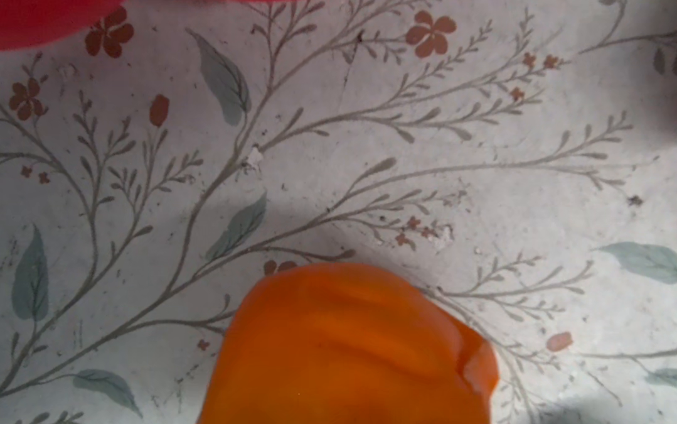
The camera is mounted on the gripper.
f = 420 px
1. Does the gap between the lens and the point at x=590, y=97 exceed 33 cm? Return JSON.
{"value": false}
2. Could you work out the distance between the point at x=117, y=374 and the point at x=590, y=97 (cm)? Return JSON.
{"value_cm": 17.7}
3. Looking at this photo, what's the depth of the point at x=450, y=141 (cm)? Return JSON.
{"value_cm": 13.6}
4. what is distance of the point at x=502, y=311 to the camera
I need it in cm. Return JSON.
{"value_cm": 13.6}
5. In this picture, how far from the camera is the point at x=125, y=353 (cm)? Return JSON.
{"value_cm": 14.4}
6. Tell me the distance from the viewpoint to the point at x=117, y=374. I need it in cm. Return JSON.
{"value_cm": 14.4}
7. Give the 3D distance separating the point at x=450, y=141 and the point at x=73, y=188. I need it in cm. Return JSON.
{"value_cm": 12.7}
8. Guess how far the point at x=73, y=188 is from the lens. I need it in cm. Return JSON.
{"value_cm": 14.3}
